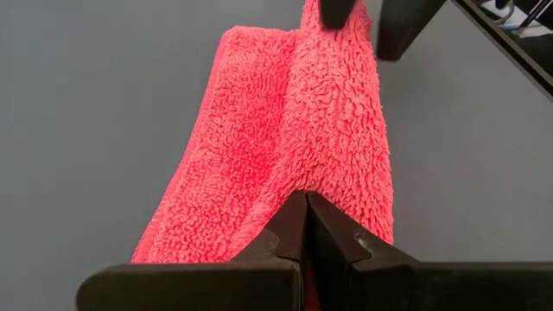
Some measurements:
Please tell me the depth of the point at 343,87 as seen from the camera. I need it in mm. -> 121 millimetres
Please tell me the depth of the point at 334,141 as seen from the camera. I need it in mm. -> 111 millimetres
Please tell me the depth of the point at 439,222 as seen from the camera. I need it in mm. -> 128 millimetres
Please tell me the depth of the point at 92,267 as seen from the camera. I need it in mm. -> 114 millimetres
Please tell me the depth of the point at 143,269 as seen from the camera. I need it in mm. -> 36 millimetres
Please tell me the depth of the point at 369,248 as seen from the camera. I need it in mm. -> 64 millimetres
